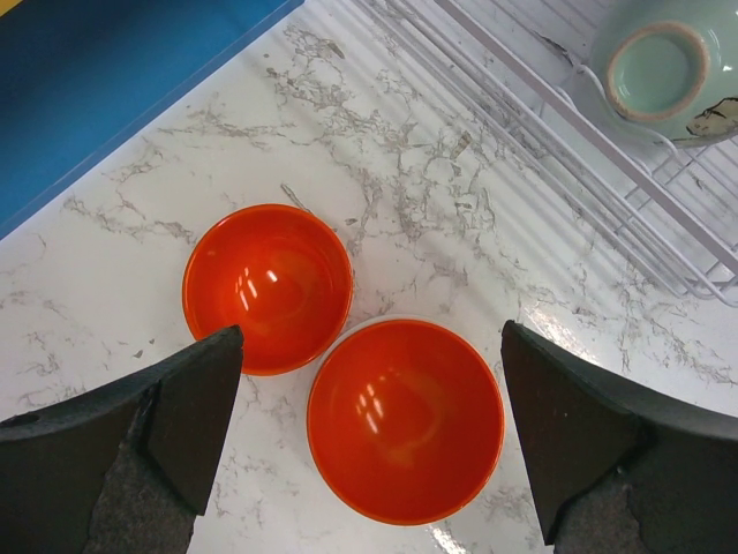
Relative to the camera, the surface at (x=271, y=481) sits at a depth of 322 mm.
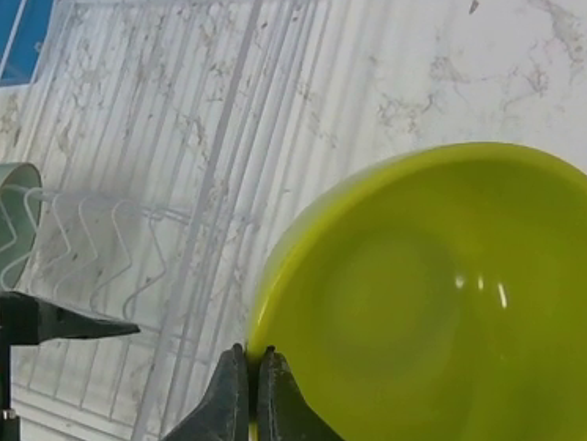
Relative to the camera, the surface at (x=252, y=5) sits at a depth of 538 mm.
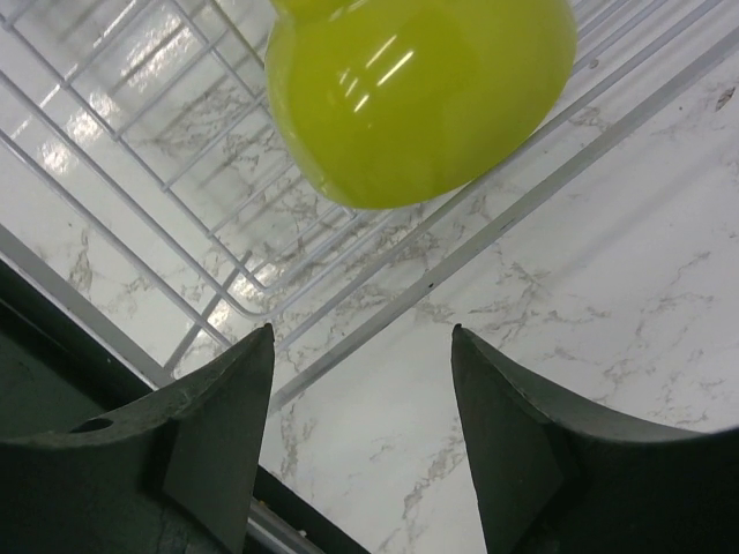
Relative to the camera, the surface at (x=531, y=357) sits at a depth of 293 mm.
